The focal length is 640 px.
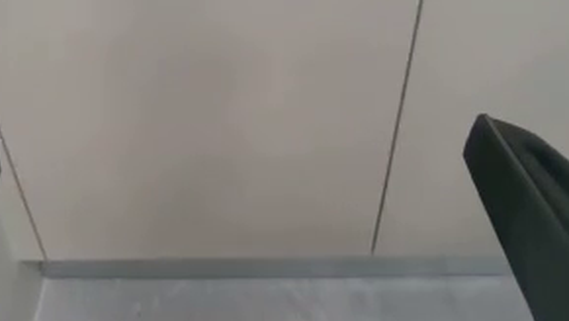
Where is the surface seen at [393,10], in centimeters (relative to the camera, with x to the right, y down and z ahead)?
(8.7, -12.4, 55.1)

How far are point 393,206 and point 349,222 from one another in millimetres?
51

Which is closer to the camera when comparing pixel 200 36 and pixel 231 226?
pixel 200 36

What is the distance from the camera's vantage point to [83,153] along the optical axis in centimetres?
61.9

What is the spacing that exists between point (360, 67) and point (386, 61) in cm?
2.2

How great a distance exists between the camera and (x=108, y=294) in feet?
2.70

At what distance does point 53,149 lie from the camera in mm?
615

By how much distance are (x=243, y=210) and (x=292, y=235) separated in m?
0.07

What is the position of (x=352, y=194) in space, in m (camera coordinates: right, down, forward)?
(0.069, 0.036, 0.700)

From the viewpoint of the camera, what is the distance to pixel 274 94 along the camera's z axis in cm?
59.5

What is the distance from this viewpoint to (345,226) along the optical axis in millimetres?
732

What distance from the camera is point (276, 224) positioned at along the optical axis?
71.7cm

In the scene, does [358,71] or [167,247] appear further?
[167,247]

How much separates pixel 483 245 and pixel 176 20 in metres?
0.46

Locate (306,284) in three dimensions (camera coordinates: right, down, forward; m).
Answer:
(0.024, 0.165, 0.862)

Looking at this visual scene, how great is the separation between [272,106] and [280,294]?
331mm

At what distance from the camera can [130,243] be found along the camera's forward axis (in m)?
0.71

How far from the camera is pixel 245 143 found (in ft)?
2.08

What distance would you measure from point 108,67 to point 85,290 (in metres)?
0.39

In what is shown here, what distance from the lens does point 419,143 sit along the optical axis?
2.161ft
